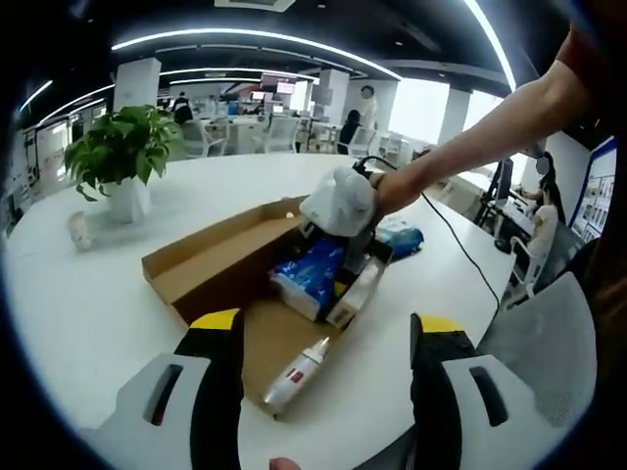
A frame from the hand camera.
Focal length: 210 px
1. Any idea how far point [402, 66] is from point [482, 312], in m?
Around 6.033 m.
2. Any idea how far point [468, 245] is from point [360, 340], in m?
Around 0.526 m.
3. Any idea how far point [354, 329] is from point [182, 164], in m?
Around 0.984 m.
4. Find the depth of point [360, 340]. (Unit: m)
Around 0.266 m.
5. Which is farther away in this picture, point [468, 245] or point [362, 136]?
Point [362, 136].
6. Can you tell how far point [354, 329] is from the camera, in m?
Around 0.281 m.
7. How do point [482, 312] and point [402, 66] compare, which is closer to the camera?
Point [482, 312].
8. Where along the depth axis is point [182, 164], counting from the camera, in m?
Around 0.792 m.
